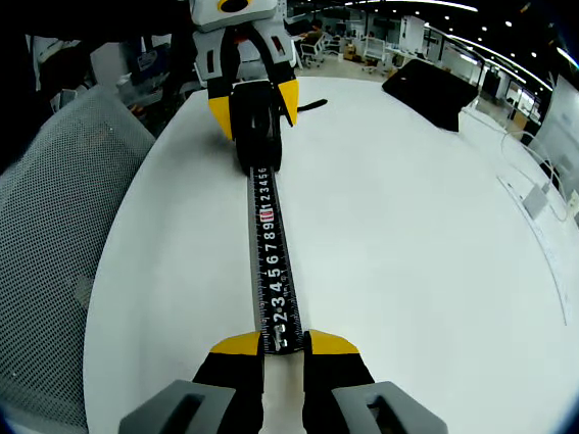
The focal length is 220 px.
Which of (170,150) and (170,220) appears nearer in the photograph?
(170,220)

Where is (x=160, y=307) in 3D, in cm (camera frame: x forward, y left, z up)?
(13.1, 9.6, -6.7)

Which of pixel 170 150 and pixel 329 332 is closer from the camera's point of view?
pixel 329 332

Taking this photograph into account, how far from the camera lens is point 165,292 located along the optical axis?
0.139m

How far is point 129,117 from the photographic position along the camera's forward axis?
269 millimetres

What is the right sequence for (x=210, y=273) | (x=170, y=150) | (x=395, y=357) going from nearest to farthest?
(x=395, y=357), (x=210, y=273), (x=170, y=150)

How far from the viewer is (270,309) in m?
0.122

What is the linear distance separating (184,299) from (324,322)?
10.0 centimetres

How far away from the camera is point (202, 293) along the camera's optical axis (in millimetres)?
140

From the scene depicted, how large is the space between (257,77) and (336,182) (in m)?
1.144

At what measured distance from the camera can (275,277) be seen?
0.448ft

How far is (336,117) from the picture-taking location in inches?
11.98

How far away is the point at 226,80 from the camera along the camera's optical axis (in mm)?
176

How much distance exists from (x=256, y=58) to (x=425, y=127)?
3.918ft

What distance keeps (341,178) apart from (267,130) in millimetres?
88

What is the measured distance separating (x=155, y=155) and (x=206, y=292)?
23.5cm

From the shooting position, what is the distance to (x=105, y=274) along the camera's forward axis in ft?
0.474

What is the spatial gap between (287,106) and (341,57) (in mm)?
4936

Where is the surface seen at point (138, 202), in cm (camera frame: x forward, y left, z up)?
(20.3, 17.2, 1.8)

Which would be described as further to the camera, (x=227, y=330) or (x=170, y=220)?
(x=170, y=220)

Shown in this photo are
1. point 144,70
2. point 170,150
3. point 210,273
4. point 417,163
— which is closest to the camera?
point 210,273

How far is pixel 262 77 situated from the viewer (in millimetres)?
1039

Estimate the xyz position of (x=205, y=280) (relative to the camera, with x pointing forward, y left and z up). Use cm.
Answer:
(14.7, 6.2, -4.7)
